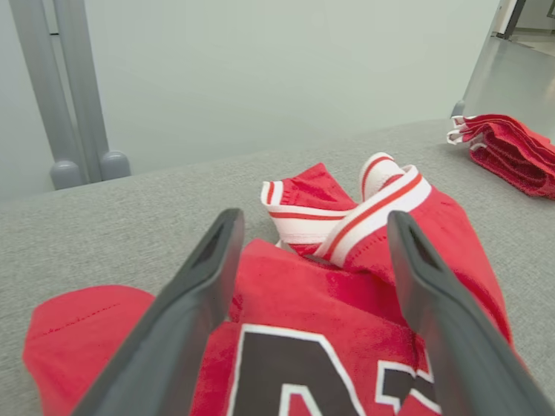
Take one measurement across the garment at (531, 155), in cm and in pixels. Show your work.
Physical size ≈ 5.8 cm
Opposite edges: (518, 188), (540, 135)
Apparent size = √((540 − 518)² + (188 − 135)²) = 57 px
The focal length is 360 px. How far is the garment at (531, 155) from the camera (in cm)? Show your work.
Depth = focal length × physical size / apparent size = 360 × 5.8 / 57 = 36.6 cm
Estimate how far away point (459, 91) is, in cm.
106.7
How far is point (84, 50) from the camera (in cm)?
48.5
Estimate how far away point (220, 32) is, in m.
0.578
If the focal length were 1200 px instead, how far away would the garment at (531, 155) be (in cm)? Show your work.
Depth = focal length × physical size / apparent size = 1200 × 5.8 / 57 = 122.1 cm
